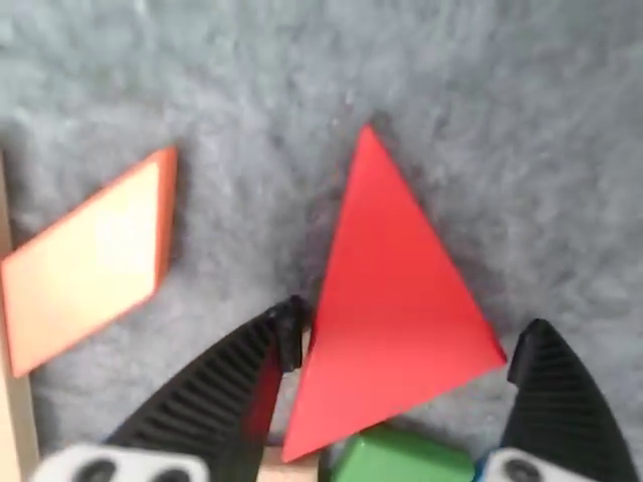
### How far does the red triangle near (392, 291) sit from the surface at (463, 192)? Round it.
3 cm

### Depth to the red triangle near (392, 291), please.
[A] 21 cm
[B] 11 cm
[B] 11 cm

### What distance separates the orange parallelogram near (91, 261) from the camera?
[A] 22 cm
[B] 47 cm
[C] 100 cm
[D] 10 cm
[D] 10 cm

### What's the distance from my viewpoint to the surface at (288, 414)?
[A] 2 cm
[B] 4 cm
[C] 7 cm
[D] 13 cm
[D] 13 cm

### Estimate the true distance between the surface at (250, 95) and the orange parallelogram near (91, 261). Round it.
5 cm

### Quick one: depth of the surface at (608, 238)?
[A] 50 cm
[B] 23 cm
[C] 11 cm
[C] 11 cm

### i need the depth for the surface at (250, 95)
[A] 5 cm
[B] 2 cm
[C] 10 cm
[C] 10 cm

